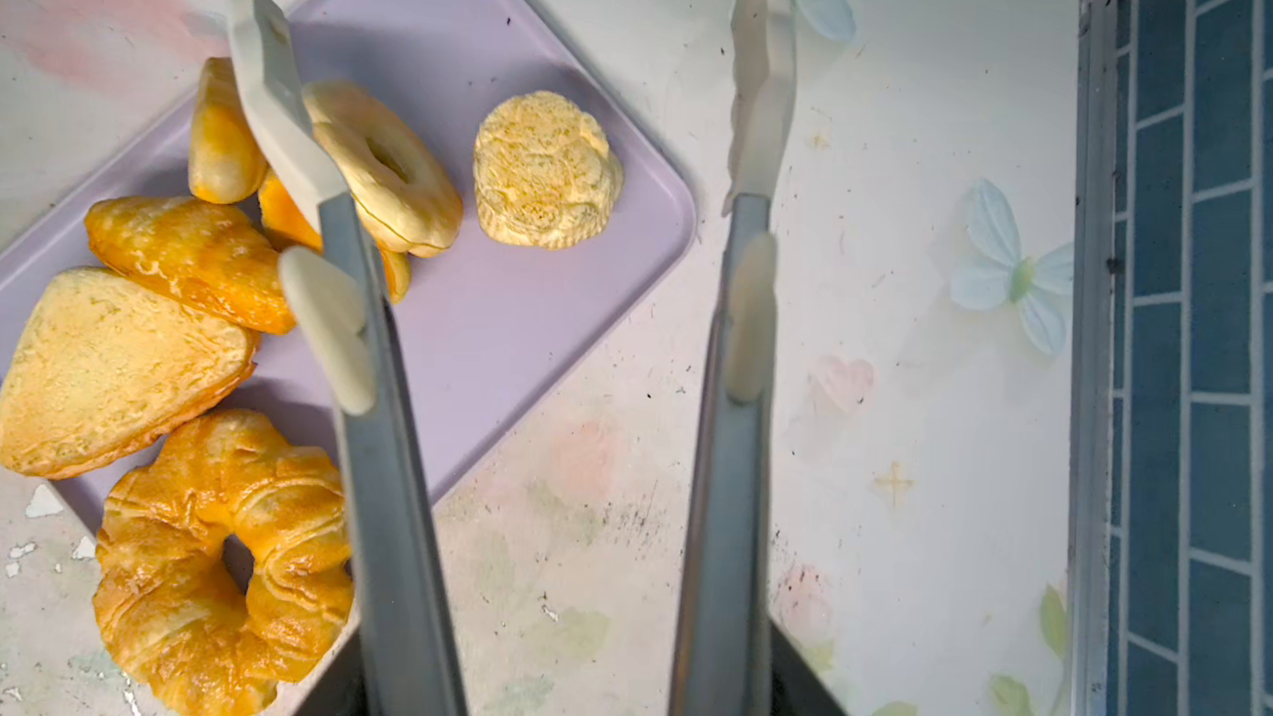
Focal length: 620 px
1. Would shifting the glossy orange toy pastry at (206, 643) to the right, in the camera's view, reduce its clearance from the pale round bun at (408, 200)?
Yes.
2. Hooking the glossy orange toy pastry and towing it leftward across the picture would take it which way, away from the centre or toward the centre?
Away from the centre.
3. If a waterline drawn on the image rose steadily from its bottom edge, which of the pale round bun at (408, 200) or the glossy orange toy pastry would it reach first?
The glossy orange toy pastry.
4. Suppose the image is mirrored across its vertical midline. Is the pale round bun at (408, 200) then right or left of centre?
Right.
